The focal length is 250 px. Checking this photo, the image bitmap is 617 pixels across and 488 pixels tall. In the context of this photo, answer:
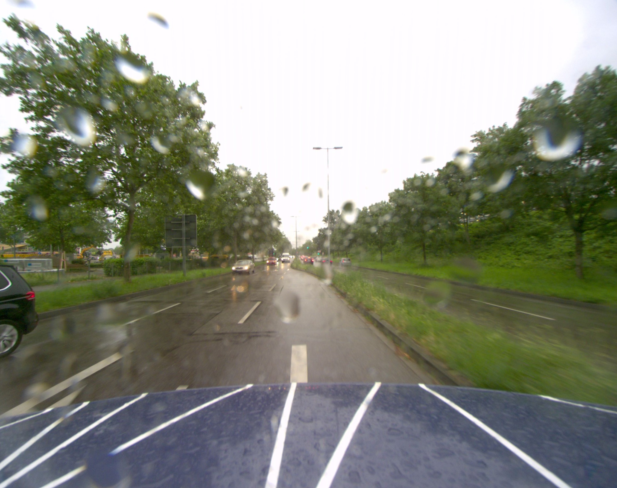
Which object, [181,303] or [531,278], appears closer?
[181,303]

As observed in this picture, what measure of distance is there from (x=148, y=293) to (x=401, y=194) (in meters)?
24.8

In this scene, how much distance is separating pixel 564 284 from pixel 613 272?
3560 millimetres

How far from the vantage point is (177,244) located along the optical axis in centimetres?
1975

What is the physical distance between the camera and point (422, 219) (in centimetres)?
3010

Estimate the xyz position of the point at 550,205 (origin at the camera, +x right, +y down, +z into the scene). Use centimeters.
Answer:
(1200, -187, 1330)

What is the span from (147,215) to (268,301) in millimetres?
32822

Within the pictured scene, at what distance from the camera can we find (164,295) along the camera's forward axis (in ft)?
38.1

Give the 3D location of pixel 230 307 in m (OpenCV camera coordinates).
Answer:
(-2.77, 2.22, 8.43)

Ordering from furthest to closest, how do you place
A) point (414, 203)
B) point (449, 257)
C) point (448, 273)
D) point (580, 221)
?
point (449, 257) → point (414, 203) → point (448, 273) → point (580, 221)

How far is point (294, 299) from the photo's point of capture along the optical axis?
977 cm

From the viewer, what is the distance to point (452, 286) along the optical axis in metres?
16.5

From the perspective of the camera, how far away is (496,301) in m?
13.1

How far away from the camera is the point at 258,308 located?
815 cm

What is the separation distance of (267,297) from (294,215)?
44.0m

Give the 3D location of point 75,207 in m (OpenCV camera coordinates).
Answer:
(-14.79, -2.28, 15.07)

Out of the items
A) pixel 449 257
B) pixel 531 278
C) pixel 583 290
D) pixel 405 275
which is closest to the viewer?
pixel 583 290

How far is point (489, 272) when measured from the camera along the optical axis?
61.8 ft

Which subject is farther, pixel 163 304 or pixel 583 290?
pixel 583 290

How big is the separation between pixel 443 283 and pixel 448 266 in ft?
40.1

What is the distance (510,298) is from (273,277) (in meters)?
14.8

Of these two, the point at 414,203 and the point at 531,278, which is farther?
the point at 414,203

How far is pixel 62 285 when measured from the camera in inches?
362
